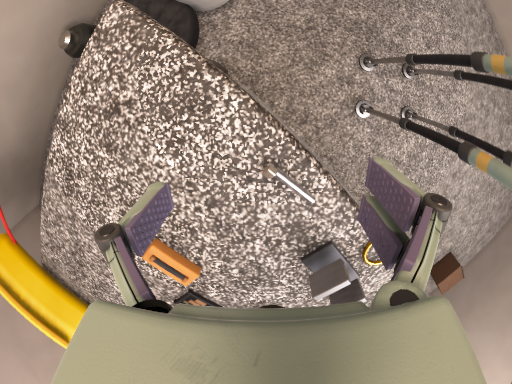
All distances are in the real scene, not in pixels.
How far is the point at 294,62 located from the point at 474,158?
87.1 centimetres

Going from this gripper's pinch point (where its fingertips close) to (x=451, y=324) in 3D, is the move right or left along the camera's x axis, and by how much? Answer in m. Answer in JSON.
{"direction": "right", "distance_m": 0.032}

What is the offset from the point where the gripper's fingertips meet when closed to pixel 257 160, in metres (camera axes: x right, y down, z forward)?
(-0.004, -0.052, 0.226)

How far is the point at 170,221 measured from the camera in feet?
1.393

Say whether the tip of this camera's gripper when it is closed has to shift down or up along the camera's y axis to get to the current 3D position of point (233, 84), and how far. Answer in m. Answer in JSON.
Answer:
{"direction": "up", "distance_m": 0.163}

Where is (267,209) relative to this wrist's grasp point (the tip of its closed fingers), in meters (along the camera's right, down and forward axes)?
(0.014, 0.032, 0.271)

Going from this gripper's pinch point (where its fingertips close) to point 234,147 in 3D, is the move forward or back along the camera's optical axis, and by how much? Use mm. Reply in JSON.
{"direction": "forward", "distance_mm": 217}

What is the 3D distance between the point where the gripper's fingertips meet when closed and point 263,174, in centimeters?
22.5

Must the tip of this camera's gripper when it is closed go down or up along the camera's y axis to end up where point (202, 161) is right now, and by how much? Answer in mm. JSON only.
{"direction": "up", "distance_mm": 51}

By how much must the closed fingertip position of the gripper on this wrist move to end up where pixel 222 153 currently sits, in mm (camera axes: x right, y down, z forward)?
(-62, -63, 222)

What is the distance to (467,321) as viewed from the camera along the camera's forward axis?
1.235 meters

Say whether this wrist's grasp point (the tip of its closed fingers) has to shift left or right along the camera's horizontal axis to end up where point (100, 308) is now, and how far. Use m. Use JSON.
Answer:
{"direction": "left", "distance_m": 0.040}

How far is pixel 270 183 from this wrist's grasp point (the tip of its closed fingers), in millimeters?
247

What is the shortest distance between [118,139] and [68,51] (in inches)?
39.33

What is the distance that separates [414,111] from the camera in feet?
3.230

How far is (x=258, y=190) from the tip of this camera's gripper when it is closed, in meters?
0.253

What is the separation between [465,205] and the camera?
1.270 meters

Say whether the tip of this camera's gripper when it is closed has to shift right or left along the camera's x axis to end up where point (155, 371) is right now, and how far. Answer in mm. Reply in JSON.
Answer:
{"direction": "left", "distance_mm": 23}

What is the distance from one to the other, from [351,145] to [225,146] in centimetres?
97.6

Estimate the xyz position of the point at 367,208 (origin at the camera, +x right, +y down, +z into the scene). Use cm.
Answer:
(6.7, 1.0, 12.0)
